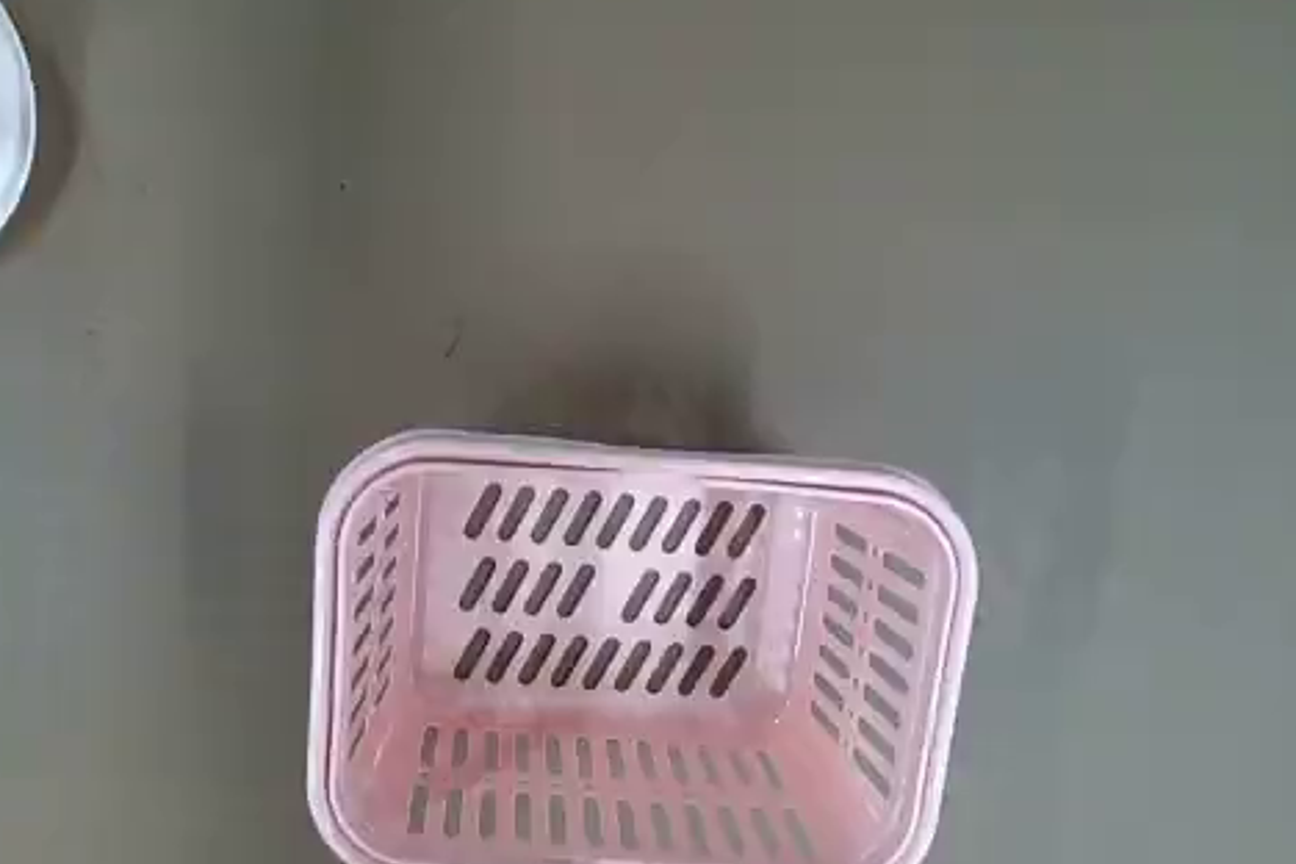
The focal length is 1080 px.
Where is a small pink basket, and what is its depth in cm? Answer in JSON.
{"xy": [624, 677], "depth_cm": 61.3}
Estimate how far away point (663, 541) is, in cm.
59.8
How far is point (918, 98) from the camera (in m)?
0.550
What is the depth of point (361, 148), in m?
0.553
